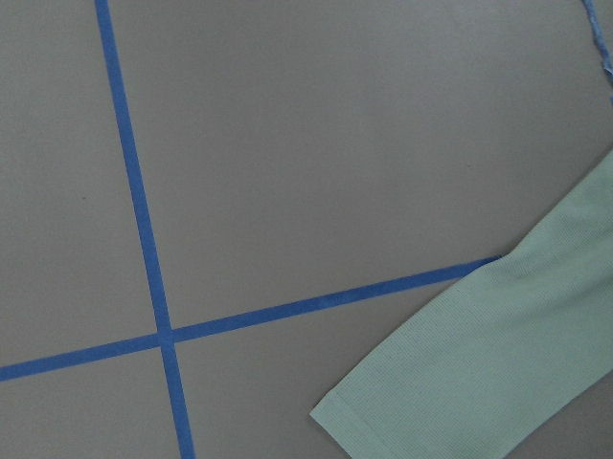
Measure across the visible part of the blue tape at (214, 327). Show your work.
True size ≈ 23.8 cm
Edge pixels: (174, 336), (480, 266)
Apparent size = √((480 − 174)² + (336 − 266)²) = 314 px
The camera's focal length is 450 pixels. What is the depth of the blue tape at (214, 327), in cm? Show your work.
Distance = focal length × true size / apparent size = 450 × 23.8 / 314 = 34.1 cm
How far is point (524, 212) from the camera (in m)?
0.356
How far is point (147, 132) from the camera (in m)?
0.341
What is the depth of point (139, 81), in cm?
34.6
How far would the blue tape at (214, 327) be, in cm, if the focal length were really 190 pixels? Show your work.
Distance = focal length × true size / apparent size = 190 × 23.8 / 314 = 14.4 cm
